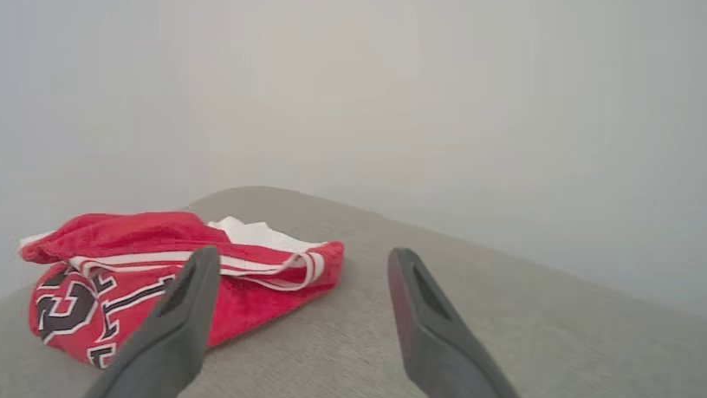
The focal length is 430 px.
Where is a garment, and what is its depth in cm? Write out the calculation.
Location: (116, 256)
Opposite edges: (31, 300), (342, 255)
Apparent size = sqrt((342 - 31)**2 + (300 - 255)**2) = 314 px
Physical size ~ 24.5 cm
Distance = focal length * physical size / apparent size = 430 * 24.5 / 314 = 33.6 cm
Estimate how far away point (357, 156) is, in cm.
63.4
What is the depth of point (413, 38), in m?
0.512
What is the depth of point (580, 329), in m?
0.291
